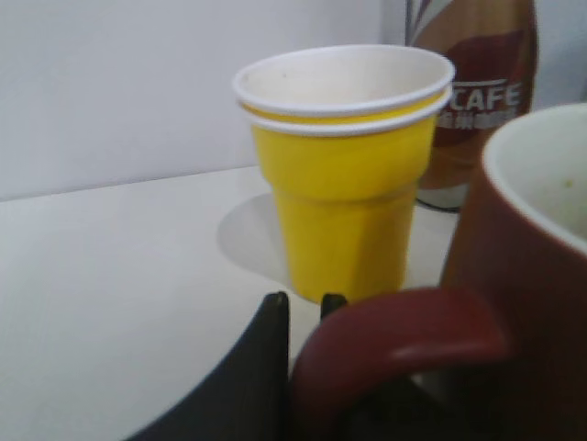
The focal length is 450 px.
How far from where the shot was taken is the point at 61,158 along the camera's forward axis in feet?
0.890

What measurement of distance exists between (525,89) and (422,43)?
0.048m

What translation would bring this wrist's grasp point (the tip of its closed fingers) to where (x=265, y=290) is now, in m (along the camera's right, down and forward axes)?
(-0.014, -0.001, 0.063)

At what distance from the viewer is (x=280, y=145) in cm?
13.1

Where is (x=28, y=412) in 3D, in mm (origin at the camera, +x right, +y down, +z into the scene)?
(-84, 65, 144)

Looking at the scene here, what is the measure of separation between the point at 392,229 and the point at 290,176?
41 mm

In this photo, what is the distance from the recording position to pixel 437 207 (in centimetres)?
22.3

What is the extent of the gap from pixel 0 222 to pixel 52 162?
4.4 cm

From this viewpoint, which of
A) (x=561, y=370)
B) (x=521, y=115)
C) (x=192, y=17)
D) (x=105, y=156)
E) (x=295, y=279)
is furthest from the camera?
(x=105, y=156)

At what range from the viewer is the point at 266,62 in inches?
6.71

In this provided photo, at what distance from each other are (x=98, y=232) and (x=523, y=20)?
0.715 ft

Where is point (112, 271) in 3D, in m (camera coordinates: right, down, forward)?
(-0.081, 0.030, 0.204)

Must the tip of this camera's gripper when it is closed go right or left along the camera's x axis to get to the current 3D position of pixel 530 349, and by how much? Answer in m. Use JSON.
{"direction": "right", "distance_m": 0.032}

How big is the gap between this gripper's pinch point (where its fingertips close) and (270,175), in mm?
52

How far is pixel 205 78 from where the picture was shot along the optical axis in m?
0.261

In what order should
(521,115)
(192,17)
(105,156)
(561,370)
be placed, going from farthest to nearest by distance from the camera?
(105,156) > (192,17) > (521,115) > (561,370)

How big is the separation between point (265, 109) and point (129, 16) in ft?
0.508

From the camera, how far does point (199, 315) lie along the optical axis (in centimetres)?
17.5

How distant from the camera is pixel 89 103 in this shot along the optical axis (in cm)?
25.8

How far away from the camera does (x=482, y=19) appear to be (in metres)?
0.183

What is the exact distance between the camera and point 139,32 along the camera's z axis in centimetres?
24.3

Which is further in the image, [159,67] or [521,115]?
[159,67]

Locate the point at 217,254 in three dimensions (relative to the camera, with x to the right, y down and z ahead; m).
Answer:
(-0.035, 0.023, 0.208)

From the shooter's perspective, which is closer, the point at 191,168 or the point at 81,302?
the point at 81,302

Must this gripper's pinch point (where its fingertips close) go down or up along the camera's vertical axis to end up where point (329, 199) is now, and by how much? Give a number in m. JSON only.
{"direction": "up", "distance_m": 0.037}

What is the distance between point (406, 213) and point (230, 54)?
15.3 centimetres

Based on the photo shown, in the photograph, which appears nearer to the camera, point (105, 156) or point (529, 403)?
point (529, 403)
